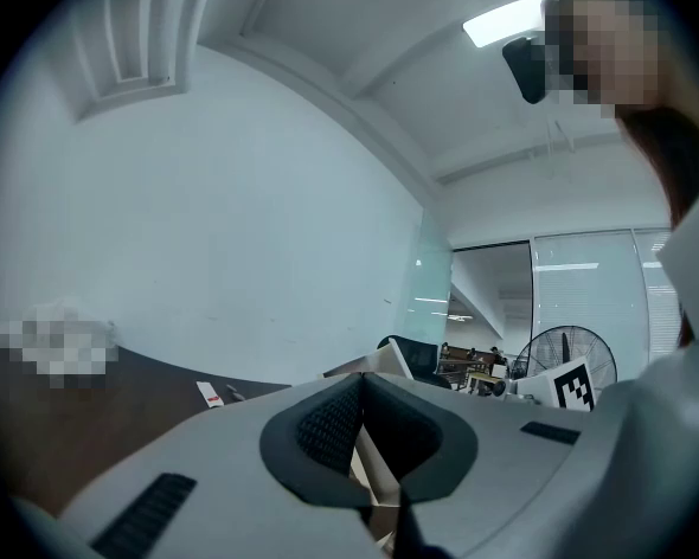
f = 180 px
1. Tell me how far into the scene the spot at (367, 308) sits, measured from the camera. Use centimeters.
135.2
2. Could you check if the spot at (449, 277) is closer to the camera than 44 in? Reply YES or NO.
NO
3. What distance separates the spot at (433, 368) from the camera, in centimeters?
87.7
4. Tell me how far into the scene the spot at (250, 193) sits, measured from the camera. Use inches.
35.5
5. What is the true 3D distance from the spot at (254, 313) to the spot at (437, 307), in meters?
1.905
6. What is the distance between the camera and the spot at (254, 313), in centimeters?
87.0
